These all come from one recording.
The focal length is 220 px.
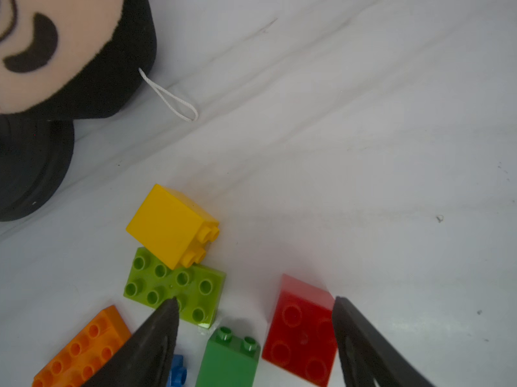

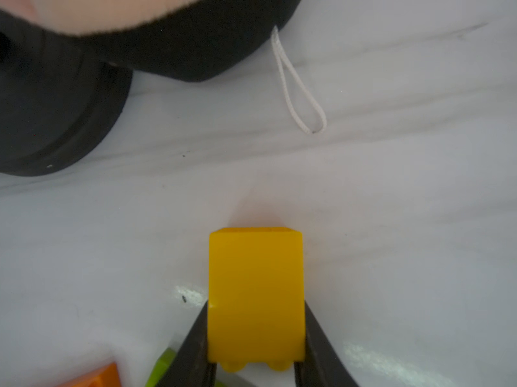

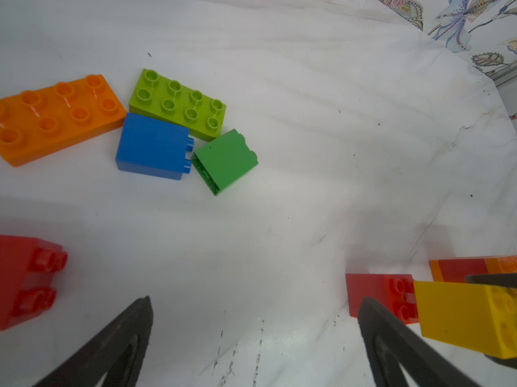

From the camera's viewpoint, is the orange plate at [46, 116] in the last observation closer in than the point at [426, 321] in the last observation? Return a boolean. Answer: true
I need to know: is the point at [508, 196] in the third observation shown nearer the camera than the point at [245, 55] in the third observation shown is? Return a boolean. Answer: false
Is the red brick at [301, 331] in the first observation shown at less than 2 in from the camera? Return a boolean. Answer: false
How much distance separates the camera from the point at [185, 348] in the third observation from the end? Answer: Roughly 5.7 in.
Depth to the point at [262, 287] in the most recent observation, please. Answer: Estimated at 6.2 in.
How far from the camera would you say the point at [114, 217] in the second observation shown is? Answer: It's about 4.5 in away.
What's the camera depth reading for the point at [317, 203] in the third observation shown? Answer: Roughly 7.9 in from the viewpoint.
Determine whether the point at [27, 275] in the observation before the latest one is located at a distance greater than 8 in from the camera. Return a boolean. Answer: false
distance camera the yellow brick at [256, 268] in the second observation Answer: 2.8 in, roughly.
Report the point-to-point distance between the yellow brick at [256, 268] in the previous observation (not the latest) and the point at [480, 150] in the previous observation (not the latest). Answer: ~4.6 in
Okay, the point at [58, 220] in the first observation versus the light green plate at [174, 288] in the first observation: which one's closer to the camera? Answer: The light green plate at [174, 288] in the first observation, I think.
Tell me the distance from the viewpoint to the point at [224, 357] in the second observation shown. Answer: Somewhere near 2.7 in.
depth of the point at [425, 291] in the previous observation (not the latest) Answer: It's roughly 3.9 in from the lens.
